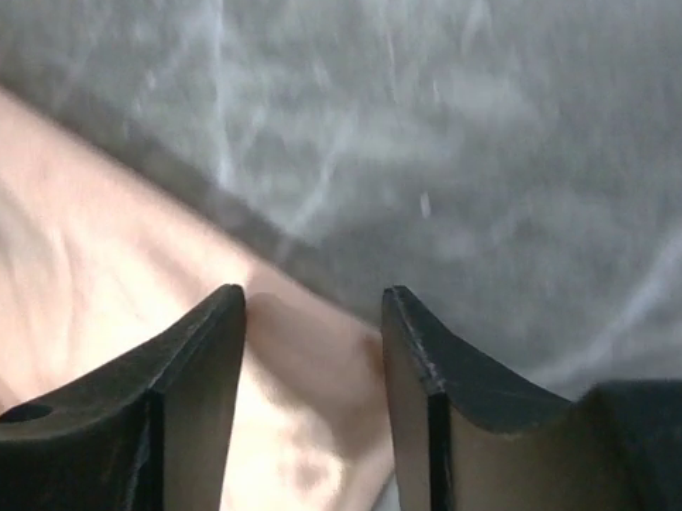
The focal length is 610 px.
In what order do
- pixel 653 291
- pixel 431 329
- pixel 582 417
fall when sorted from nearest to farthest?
1. pixel 582 417
2. pixel 431 329
3. pixel 653 291

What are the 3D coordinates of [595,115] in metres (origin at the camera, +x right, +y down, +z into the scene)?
(0.056, -0.031, 0.133)

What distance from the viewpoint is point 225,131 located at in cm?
16.5

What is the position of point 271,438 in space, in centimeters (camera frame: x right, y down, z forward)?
(-1.9, 4.9, 16.9)

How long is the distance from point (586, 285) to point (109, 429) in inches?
4.28

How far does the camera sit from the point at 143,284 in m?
0.18

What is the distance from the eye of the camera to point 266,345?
166mm

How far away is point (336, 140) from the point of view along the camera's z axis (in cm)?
15.4

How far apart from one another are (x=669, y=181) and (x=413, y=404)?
0.264ft

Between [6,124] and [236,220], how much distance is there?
82mm

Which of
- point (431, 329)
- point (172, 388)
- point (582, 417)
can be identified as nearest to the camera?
point (582, 417)

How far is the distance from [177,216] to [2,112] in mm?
69

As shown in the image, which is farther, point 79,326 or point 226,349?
point 79,326

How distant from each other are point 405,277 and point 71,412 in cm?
9.3

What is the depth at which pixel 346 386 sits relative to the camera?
0.16 meters

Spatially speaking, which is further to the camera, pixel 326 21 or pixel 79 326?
pixel 79 326

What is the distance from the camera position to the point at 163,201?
6.82 inches

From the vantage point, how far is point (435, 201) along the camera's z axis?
14.8 cm

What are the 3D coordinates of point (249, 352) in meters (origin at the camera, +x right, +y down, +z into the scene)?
(-0.025, 0.026, 0.168)

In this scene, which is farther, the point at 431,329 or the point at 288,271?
the point at 288,271

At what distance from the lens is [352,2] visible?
0.484ft

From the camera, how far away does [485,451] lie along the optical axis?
4.9 centimetres
